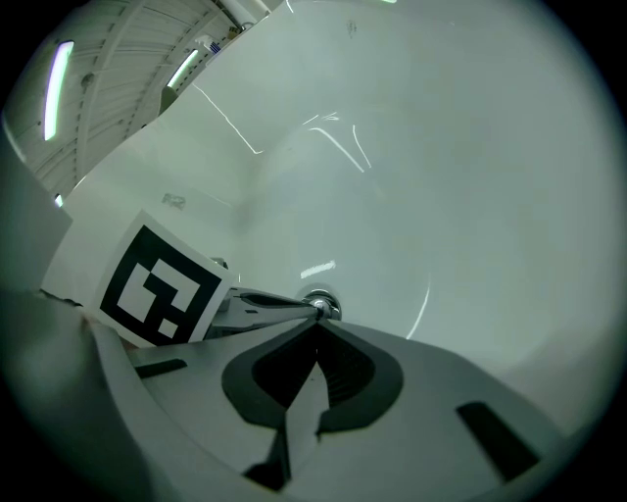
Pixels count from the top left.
1. please estimate depth for the surface at (366,172)
[cm] No need to be exact.
23
2. Tell me which of the surface at (190,260) and the surface at (327,148) sits nearer to the lens.
surface at (190,260)
3. Give an estimate of the distance between the surface at (301,335) and the surface at (327,148). [cm] No need to be exact.
39
4. distance the surface at (322,122) and the surface at (344,151)
[cm] No need to be exact.
25
5. Depth of the surface at (322,122) from the viewer? [cm] No need to be exact.
41
6. How do the surface at (344,151) and the surface at (301,335) compare, which is closer to the camera?
surface at (301,335)
7. Camera-to-surface at (338,164) range? [cm] No need to be exact.
28
